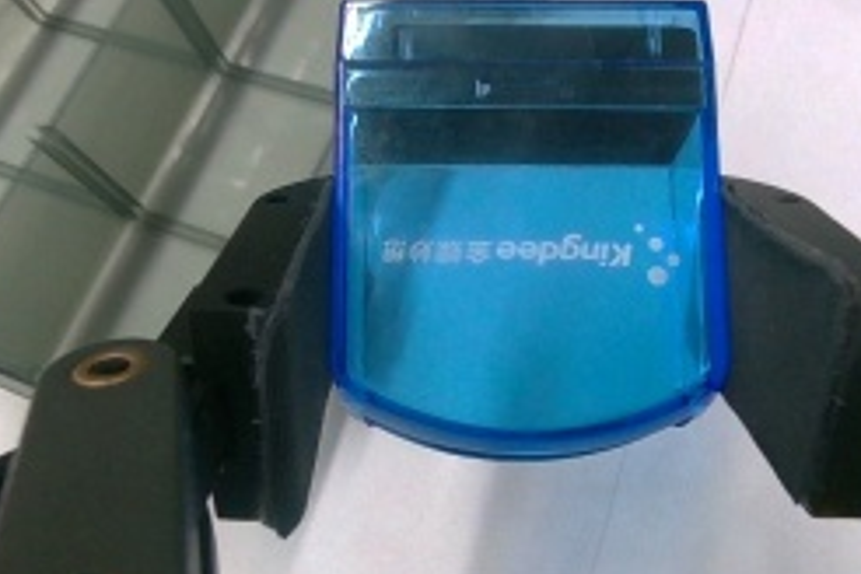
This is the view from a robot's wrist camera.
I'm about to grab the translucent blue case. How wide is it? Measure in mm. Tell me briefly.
Roughly 51 mm.
